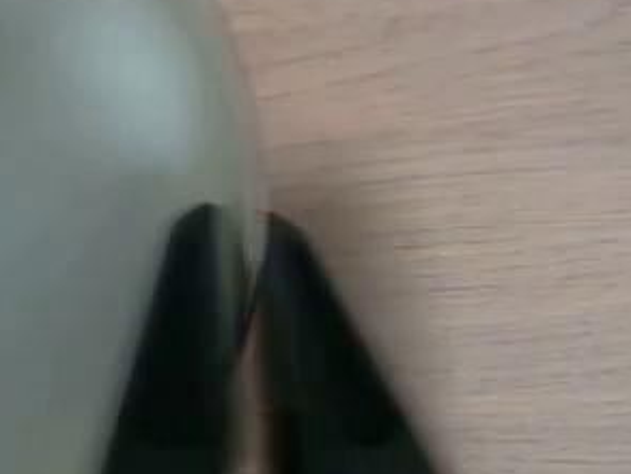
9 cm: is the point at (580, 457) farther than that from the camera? Yes
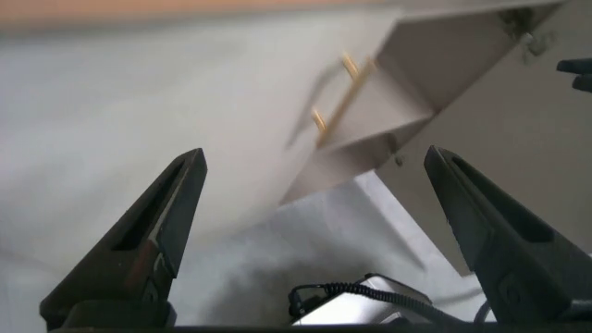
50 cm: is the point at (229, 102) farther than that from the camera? No
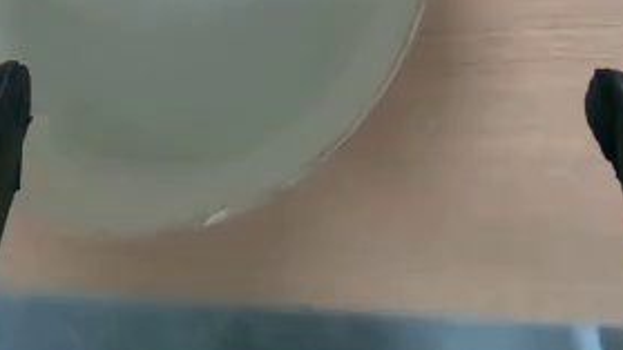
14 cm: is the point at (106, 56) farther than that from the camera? Yes
